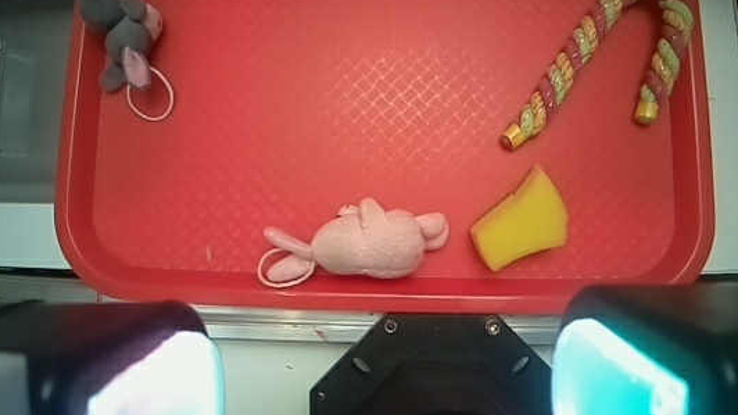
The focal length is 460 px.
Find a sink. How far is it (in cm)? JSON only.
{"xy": [9, 102], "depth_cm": 33.7}
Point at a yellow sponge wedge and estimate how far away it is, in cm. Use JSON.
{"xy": [520, 225], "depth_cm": 28.7}
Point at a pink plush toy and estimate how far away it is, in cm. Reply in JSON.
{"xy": [366, 242], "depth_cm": 27.5}
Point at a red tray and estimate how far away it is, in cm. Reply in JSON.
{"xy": [366, 60], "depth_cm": 31.8}
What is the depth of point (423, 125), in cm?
31.3
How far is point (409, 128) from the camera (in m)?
0.313
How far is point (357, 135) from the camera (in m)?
0.313
